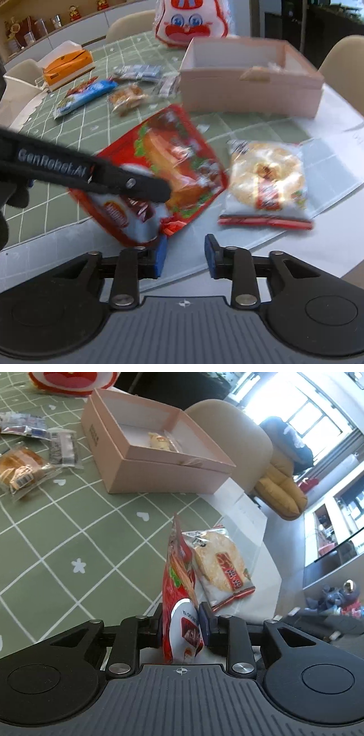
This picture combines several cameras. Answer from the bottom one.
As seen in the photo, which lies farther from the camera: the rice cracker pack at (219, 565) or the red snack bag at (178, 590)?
That would be the rice cracker pack.
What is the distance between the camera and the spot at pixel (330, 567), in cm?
The depth is 201.0 cm.
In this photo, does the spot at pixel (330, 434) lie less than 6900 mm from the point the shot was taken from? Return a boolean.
true
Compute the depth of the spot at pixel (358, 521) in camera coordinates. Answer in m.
About 2.448 m.
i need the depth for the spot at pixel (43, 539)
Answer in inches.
I'd say 6.3 in.
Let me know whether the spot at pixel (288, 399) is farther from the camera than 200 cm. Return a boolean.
true
